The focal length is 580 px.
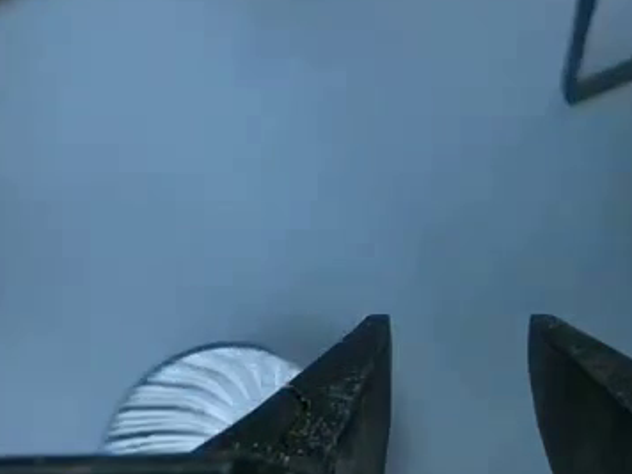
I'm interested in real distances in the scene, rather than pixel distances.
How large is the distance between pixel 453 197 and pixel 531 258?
0.053 metres

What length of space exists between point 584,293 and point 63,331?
11.73 inches

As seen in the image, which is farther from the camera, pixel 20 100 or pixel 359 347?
pixel 20 100

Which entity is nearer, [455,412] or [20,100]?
[455,412]

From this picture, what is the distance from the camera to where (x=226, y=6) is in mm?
378

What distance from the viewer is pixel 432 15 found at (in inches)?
13.12

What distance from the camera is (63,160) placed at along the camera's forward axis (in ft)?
1.281

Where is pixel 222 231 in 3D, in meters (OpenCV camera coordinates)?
(-0.052, -0.003, 0.346)

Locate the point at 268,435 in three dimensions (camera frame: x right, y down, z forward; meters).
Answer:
(-0.005, 0.021, 0.063)

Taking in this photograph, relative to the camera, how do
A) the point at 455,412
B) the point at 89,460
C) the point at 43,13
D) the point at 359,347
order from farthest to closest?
the point at 43,13 > the point at 455,412 > the point at 359,347 > the point at 89,460

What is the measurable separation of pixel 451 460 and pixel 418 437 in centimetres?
2.0

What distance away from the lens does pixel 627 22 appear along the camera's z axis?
0.297 m

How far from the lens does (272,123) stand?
1.151 feet

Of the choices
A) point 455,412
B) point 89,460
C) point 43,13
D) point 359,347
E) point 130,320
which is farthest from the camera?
point 43,13

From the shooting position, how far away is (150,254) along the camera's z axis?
0.357 m

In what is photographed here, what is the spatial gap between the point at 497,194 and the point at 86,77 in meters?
0.276

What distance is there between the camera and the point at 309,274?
32.4 cm

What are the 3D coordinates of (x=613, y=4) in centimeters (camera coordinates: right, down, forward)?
(16.7, -13.2, 30.2)

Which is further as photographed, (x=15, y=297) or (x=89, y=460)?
(x=15, y=297)

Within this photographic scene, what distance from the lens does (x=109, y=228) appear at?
36.9 cm

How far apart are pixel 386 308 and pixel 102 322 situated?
16.9 cm

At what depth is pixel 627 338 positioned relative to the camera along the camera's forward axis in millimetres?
266
